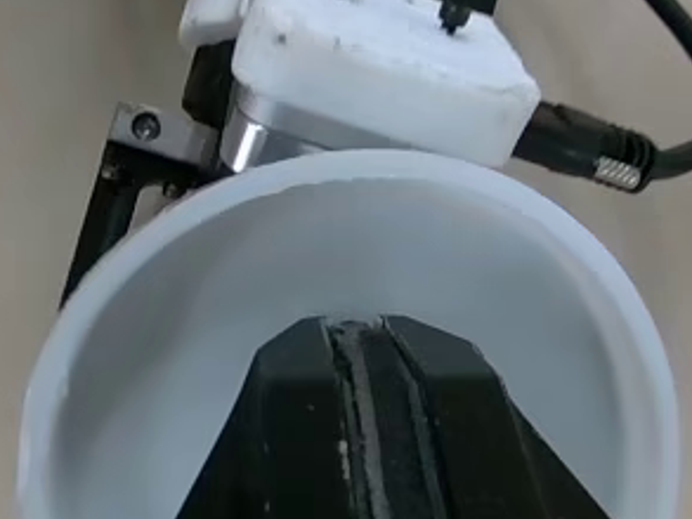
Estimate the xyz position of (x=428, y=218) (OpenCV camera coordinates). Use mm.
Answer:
(10, -5, 110)

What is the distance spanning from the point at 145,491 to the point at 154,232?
2.8 cm

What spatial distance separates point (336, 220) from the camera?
10.8 cm

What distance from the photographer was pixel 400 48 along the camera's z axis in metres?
0.13

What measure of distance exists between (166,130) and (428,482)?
127 mm

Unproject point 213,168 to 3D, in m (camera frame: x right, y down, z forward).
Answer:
(-0.026, -0.018, 0.178)

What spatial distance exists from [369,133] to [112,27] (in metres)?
0.14

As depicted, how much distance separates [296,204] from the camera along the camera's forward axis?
106 millimetres

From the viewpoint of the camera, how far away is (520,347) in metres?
0.11

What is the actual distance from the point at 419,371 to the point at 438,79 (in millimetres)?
62

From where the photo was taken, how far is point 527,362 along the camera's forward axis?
10.6 centimetres

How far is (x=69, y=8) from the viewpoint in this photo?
242 mm

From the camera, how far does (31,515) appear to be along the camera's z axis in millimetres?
88

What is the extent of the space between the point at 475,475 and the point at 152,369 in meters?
0.05

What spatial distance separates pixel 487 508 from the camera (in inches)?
2.48

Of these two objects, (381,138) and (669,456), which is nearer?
(669,456)

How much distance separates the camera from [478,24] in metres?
0.15

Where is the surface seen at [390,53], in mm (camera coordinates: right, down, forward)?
(6, -28, 127)
